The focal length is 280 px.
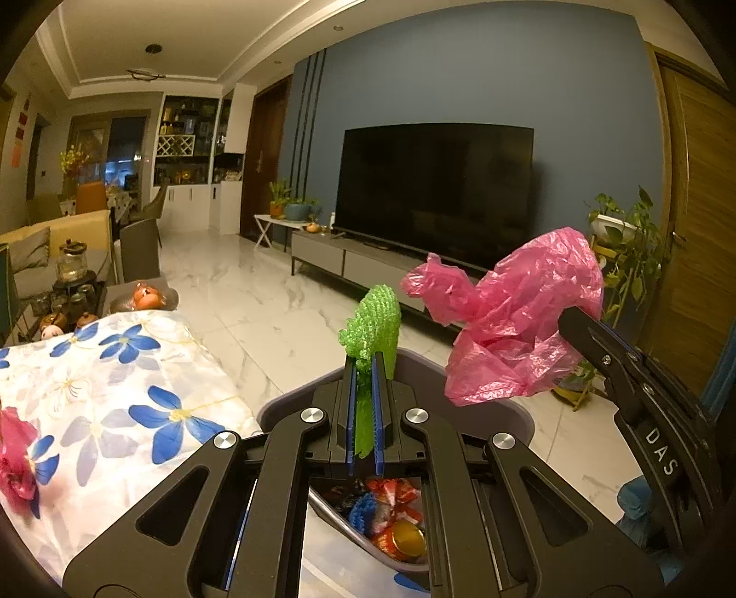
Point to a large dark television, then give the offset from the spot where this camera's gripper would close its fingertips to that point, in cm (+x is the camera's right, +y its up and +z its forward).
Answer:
(438,189), offset (41.5, 64.0, 137.7)

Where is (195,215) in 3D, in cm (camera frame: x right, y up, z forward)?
(-277.1, 128.3, 382.4)

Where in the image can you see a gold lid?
(407, 539)

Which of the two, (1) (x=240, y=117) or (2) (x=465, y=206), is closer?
(2) (x=465, y=206)

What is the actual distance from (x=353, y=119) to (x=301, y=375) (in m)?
2.022

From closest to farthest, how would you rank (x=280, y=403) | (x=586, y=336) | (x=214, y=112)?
(x=586, y=336)
(x=280, y=403)
(x=214, y=112)

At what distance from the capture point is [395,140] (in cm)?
162.5

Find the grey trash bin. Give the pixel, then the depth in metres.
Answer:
[514, 409], 0.261 metres

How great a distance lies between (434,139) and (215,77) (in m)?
3.959

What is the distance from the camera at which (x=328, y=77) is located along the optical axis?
2137 mm

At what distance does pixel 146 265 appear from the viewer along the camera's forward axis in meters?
1.488

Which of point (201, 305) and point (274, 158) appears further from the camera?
point (274, 158)

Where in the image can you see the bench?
(106, 382)

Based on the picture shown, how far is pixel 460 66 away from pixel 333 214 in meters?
1.559

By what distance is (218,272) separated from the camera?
2192 mm

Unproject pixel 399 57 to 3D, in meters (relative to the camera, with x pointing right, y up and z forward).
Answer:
(0.259, 1.821, 1.574)

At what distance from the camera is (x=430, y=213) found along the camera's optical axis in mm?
1576

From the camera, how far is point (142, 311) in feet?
1.074

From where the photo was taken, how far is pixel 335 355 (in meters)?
1.275

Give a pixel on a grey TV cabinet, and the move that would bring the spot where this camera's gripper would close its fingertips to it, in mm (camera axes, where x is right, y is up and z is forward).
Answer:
[349, 259], offset (-106, 254, 1624)

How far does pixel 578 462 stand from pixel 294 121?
355.0 cm

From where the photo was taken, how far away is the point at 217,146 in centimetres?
358.1
